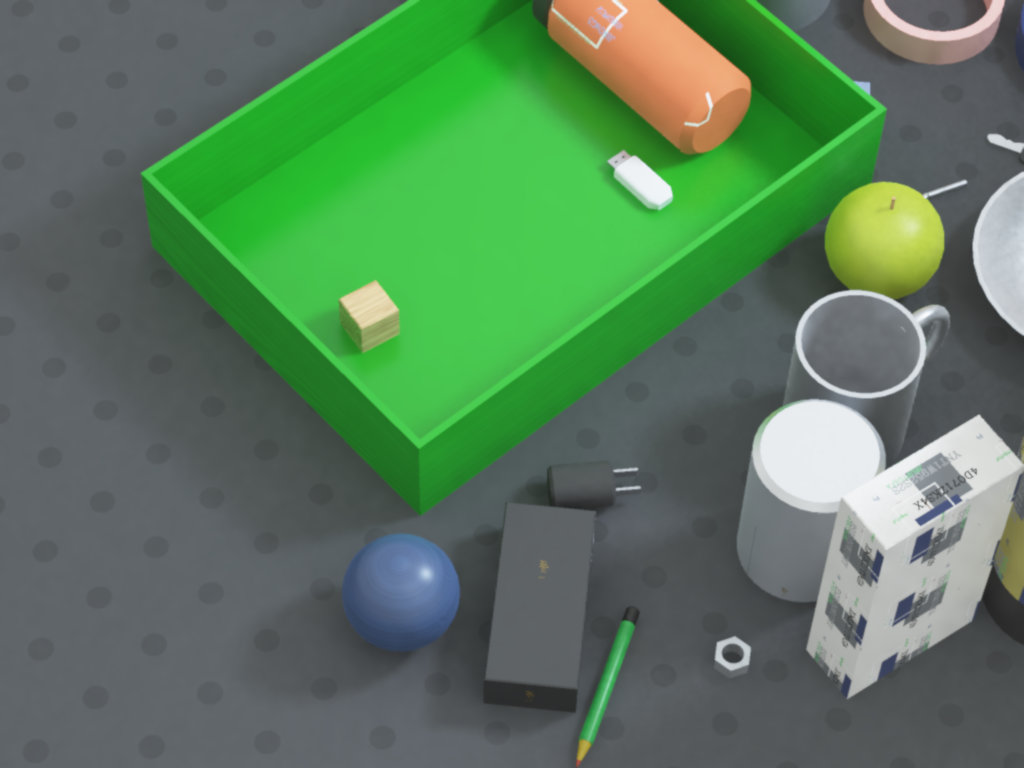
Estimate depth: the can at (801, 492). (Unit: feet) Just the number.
5
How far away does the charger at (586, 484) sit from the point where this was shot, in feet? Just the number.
5
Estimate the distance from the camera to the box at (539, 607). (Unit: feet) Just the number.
5
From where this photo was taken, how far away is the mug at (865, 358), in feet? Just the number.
5
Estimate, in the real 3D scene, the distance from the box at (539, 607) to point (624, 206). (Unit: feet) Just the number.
1
